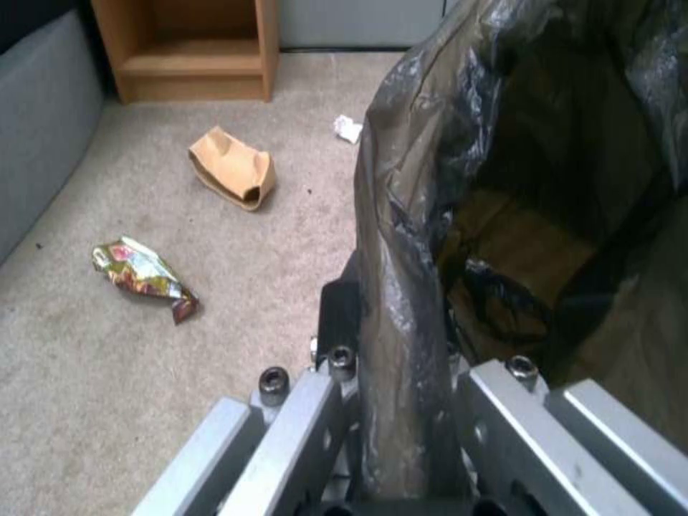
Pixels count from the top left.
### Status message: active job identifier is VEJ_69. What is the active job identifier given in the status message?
VEJ_69

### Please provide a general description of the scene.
The photo looks down on a beige carpet with several pieces of litter on it, near a wooden shelf unit and grey panels. A dark, translucent plastic bag fills much of the right side, and the metal parts of a gripper are visible at the bottom.

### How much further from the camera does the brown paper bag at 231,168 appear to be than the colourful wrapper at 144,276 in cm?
~15.5cm

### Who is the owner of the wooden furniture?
The photo does not show this.

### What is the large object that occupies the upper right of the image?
A dark plastic bag.

